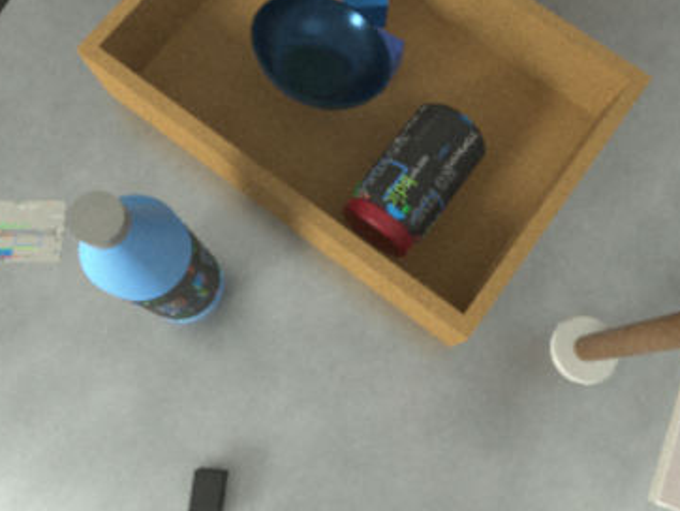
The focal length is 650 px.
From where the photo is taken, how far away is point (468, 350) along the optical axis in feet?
1.788

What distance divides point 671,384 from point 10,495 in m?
0.538

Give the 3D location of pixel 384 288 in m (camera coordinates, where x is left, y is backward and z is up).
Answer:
(-0.035, -0.518, -0.026)

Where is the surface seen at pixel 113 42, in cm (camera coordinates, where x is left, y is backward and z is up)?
(18.5, -53.4, 17.5)

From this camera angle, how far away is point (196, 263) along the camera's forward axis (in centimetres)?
45.1

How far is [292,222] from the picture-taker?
1.771 ft

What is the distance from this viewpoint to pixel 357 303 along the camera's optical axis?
55.3 cm

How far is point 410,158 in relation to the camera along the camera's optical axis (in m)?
0.507

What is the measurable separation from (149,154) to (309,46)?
0.559 feet

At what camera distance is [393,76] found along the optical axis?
1.948ft

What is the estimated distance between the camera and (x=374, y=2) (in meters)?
0.567

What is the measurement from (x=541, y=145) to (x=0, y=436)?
0.515 meters

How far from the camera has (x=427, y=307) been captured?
0.477 meters
